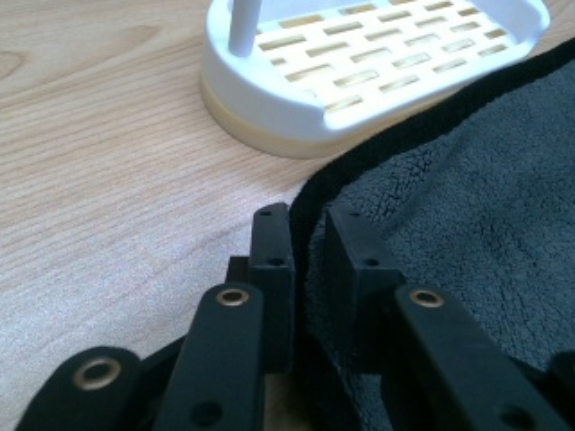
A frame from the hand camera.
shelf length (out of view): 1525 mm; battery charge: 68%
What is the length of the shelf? The shelf is 1525 mm long.
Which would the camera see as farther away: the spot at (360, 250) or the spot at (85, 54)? spot at (85, 54)
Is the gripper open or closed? Nearly closed
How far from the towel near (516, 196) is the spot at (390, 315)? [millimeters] 92
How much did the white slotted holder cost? I can't tell its price from the photo.
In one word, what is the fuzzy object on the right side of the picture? Towel
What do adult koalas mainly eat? Adult koalas mainly eat eucalyptus leaves.
